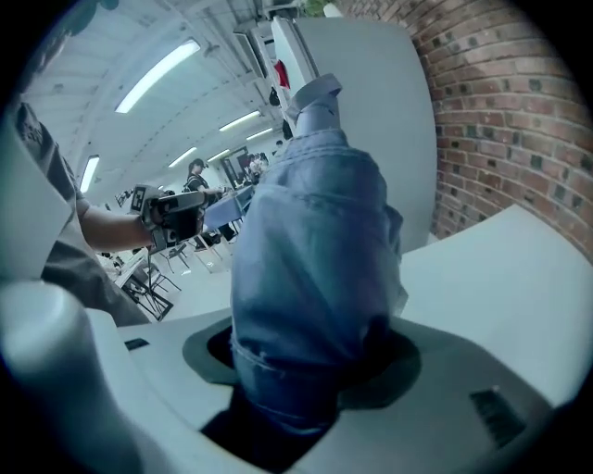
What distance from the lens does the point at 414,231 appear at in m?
0.644

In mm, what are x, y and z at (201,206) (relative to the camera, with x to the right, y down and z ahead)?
(-212, -67, 266)

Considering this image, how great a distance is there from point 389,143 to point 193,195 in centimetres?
64.5

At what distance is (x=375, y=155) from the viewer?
17.39 inches

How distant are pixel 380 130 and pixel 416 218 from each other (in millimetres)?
474

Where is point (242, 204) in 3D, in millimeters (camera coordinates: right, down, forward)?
(-737, -439, 1727)

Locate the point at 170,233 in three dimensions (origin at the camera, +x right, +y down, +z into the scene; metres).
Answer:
(-0.281, -0.009, 0.245)

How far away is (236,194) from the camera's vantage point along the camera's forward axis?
166.8 centimetres

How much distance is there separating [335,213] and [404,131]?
0.642 metres

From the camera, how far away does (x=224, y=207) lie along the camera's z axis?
65.22 inches

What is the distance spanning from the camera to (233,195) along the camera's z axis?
5.341ft

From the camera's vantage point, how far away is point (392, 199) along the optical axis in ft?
1.763

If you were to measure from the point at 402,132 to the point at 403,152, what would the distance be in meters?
0.078

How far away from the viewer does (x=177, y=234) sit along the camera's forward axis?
257 millimetres

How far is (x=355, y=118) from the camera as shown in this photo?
1.221ft

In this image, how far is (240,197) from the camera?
5.686 ft

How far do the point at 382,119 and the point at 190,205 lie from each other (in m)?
0.647
